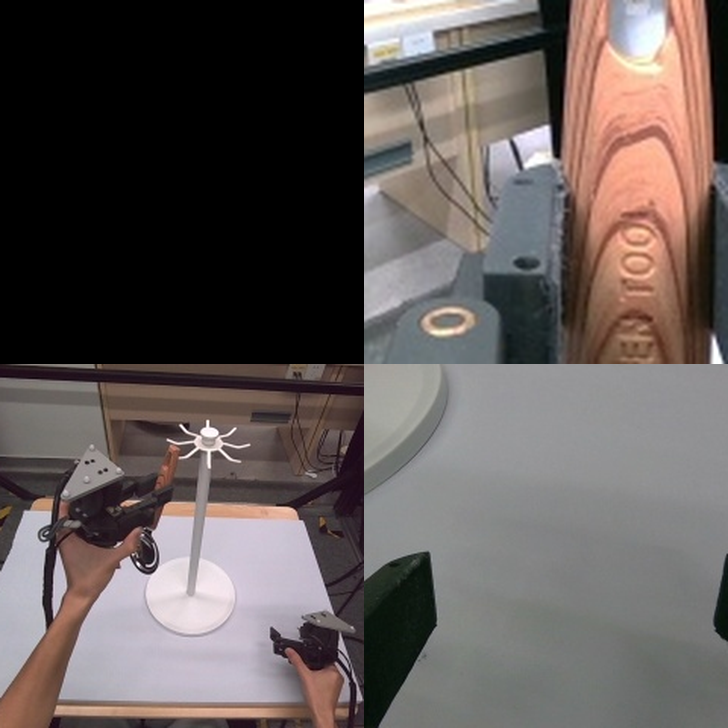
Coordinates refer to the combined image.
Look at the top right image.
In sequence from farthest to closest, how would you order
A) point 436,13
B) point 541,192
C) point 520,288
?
1. point 436,13
2. point 541,192
3. point 520,288

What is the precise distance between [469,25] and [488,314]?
5.252 feet

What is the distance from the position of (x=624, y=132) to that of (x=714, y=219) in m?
0.02

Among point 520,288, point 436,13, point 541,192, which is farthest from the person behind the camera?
point 436,13

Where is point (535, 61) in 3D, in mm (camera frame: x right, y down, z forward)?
(-28, -340, 1827)

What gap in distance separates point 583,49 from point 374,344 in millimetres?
1617

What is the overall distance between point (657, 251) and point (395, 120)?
5.198 ft

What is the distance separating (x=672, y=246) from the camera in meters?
0.10

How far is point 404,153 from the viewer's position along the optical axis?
1.67 meters

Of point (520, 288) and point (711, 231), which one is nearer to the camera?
point (520, 288)

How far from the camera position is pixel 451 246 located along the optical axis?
198.4 cm

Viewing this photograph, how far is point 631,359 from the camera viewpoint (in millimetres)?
96

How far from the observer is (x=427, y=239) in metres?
2.01

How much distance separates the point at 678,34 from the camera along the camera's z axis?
3.79 inches

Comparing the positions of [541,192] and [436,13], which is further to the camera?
[436,13]

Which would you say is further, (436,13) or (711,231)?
(436,13)

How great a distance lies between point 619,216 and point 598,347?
0.02 metres

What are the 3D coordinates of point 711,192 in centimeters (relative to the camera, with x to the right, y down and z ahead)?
(2.6, 0.2, 10.2)

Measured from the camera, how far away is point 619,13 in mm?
97

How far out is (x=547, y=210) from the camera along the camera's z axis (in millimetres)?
92

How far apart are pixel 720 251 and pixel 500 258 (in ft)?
0.12

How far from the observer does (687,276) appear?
97mm

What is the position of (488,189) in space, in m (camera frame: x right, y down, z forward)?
(-0.168, 0.022, 1.907)
